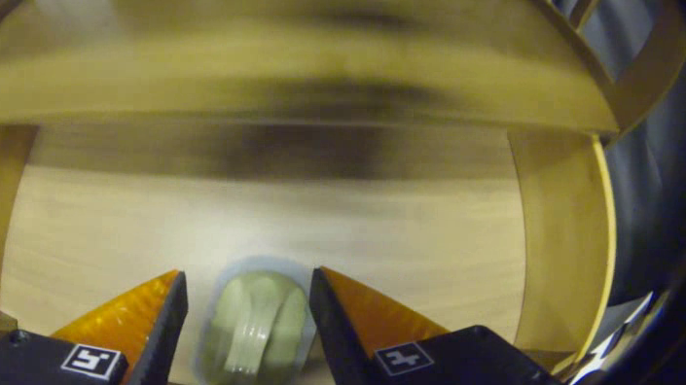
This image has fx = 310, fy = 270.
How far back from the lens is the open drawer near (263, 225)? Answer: 0.208m.
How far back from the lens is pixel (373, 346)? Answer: 0.088m.
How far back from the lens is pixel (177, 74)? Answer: 0.119m.
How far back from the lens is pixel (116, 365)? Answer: 0.054m.
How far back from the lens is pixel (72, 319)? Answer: 0.156m.
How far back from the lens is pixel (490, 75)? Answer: 0.155m.
